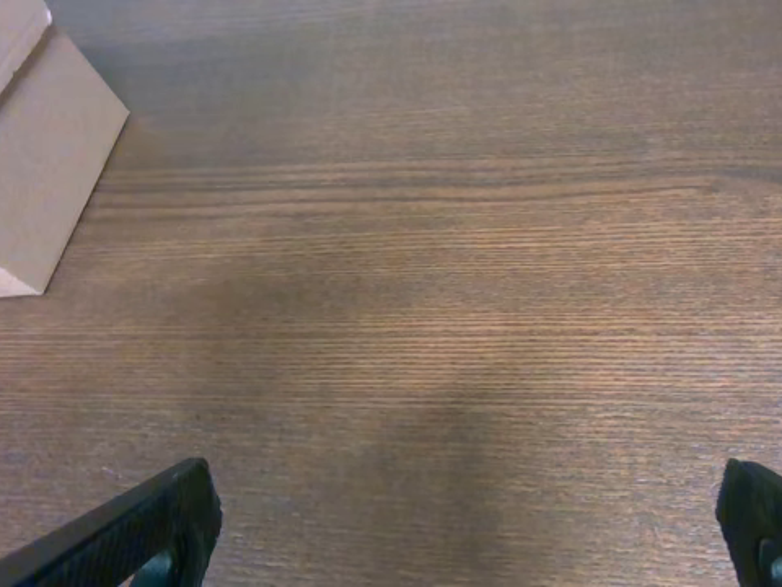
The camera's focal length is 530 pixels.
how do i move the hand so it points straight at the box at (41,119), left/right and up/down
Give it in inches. left by 8.5 inches, up by 1.6 inches
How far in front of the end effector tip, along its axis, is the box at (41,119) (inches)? roughly 7.8 inches
